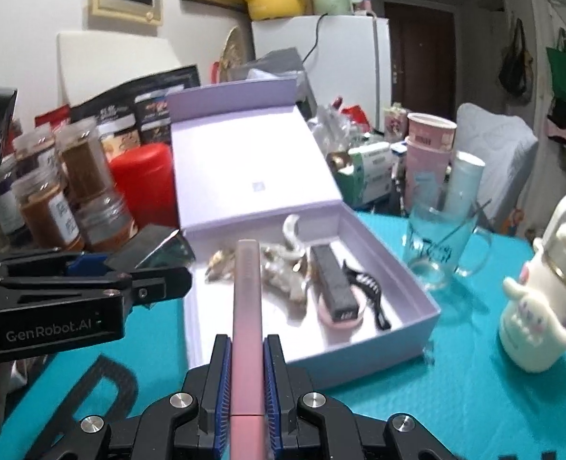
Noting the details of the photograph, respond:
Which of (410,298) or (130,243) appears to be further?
(410,298)

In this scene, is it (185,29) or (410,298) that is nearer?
(410,298)

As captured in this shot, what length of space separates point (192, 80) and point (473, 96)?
3345mm

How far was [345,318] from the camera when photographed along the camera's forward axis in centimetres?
25.7

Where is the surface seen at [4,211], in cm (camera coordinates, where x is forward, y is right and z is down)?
(24.4, -34.5, -3.7)

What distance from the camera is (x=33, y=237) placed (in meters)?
0.26

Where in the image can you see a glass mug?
[441, 245]

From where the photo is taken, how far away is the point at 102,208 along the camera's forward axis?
324 mm

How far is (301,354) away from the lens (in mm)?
262

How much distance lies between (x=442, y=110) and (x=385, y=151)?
11.865ft

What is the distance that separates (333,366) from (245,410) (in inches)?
5.77

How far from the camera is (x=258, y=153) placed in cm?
43.2

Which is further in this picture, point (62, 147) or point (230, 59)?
point (230, 59)

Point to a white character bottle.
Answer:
(548, 302)

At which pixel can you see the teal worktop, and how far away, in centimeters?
[467, 397], 20.4 centimeters

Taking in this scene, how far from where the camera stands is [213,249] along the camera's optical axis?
15.14 inches

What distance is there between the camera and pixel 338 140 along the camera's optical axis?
1.833 feet

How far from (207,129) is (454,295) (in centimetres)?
43.9

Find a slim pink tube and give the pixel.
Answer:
(248,335)

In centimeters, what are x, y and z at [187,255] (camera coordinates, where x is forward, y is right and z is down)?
(16.6, -5.6, 1.5)

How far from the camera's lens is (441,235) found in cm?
28.7
